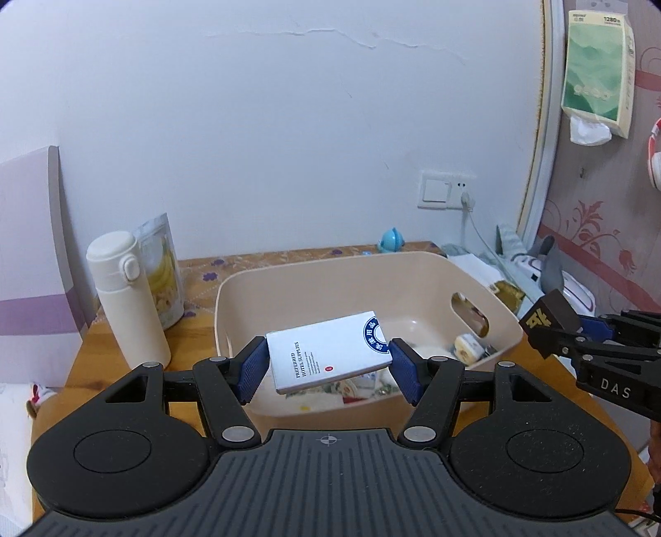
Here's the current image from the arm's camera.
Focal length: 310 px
What's the depth to point (523, 242)?
82.3 centimeters
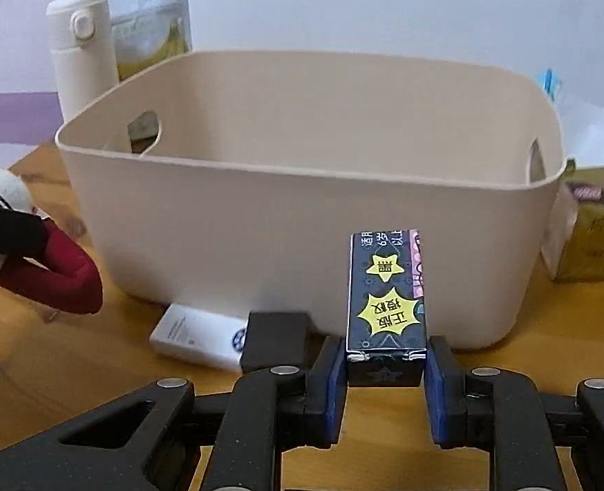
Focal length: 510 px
What's the depth to point (433, 302)?
25.6 centimeters
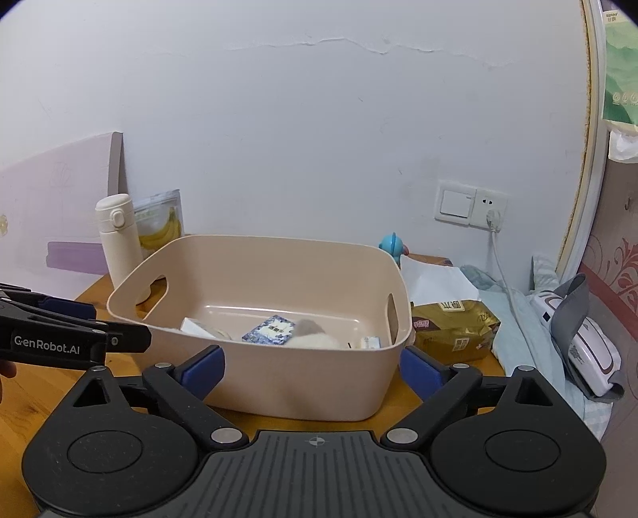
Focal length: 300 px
What's the depth to point (479, 244)?
63.0 centimeters
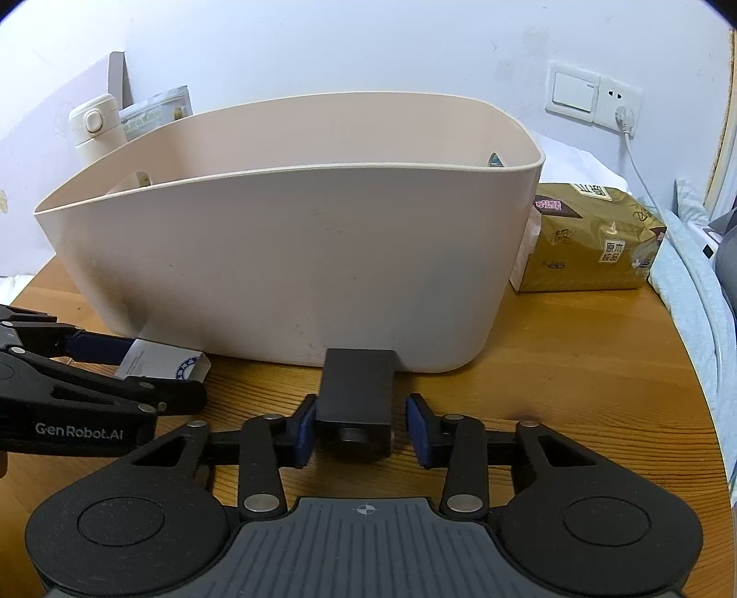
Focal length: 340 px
What's the depth to point (345, 410)?
12.2 centimeters
